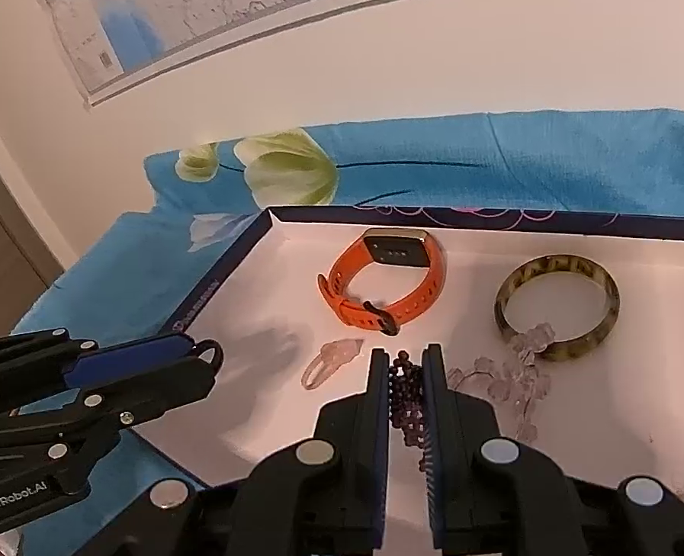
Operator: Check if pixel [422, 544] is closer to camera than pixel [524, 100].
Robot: Yes.
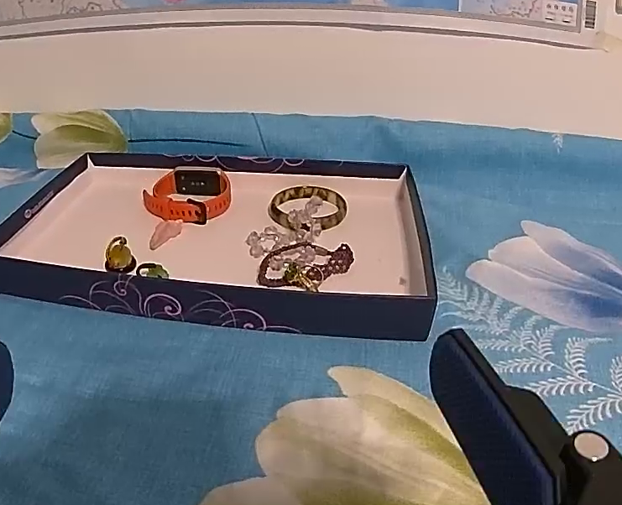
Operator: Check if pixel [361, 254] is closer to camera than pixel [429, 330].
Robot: No.
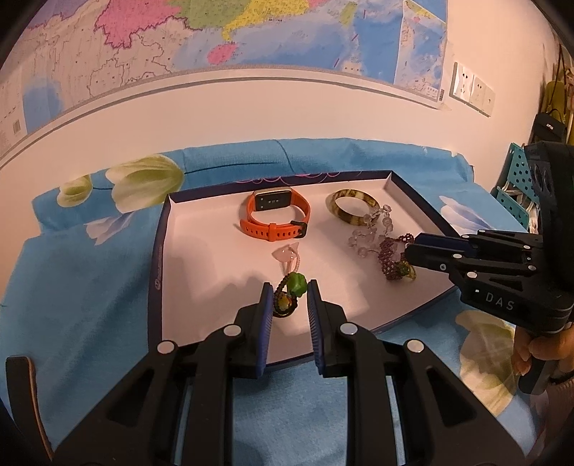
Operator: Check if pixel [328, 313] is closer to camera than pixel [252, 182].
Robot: Yes.
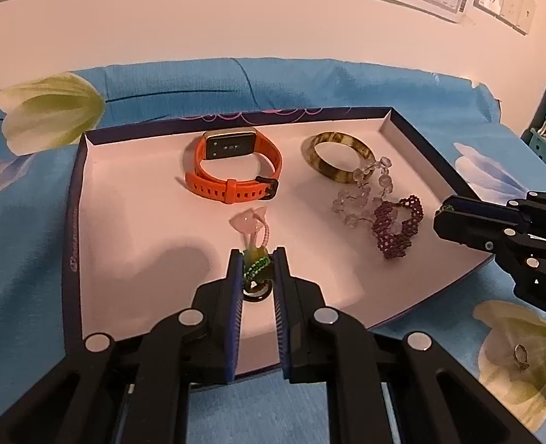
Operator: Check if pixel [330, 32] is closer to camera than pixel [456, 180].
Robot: No.
